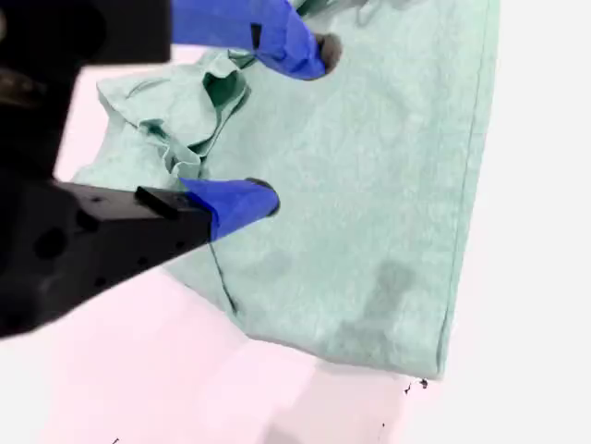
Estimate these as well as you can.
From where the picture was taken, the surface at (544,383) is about 0.114 m away.
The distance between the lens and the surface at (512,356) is 0.120 m.
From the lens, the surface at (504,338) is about 0.123 m away.
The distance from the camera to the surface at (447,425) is 0.125 m.
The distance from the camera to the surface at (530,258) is 0.124 m.
